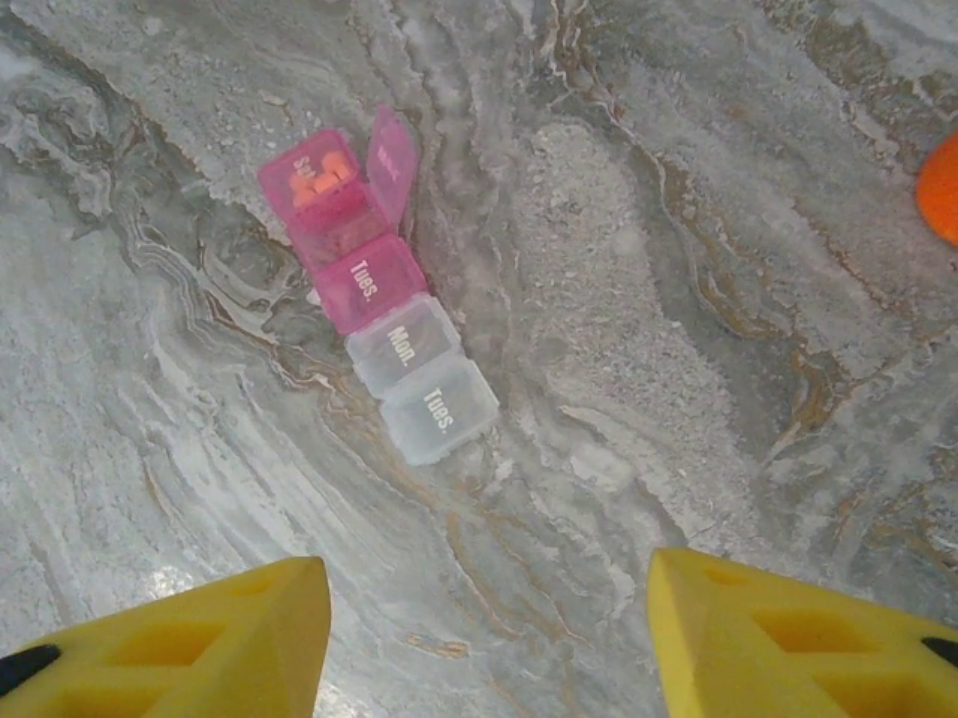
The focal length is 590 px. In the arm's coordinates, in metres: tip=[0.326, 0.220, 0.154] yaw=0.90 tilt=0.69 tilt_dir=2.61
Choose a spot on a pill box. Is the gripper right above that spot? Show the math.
Pill box: pixel (374, 299)
Going straight down, the gripper lands at: (528, 534)
Offset right in the picture ≈ -0.054 m
Offset up in the picture ≈ 0.090 m
Picture right, in the arm's axes = (cos(yaw), sin(yaw)) = (cos(0.90), sin(0.90)) = (0.622, 0.783)
Picture up, in the arm's axes = (-sin(yaw), cos(yaw)) = (-0.783, 0.622)
Move = offset right * picture right + offset up * picture up = -0.054 * (0.622, 0.783) + 0.090 * (-0.783, 0.622) = (-0.104, 0.014) m
New position = tip + move = (0.326, 0.220) + (-0.104, 0.014) = (0.222, 0.234) m
Distance to move = sqrt((-0.104)^2 + 0.014^2) = 0.105 m
Lined up (within 0.02 m)? 0.105 >= 0.02, so no
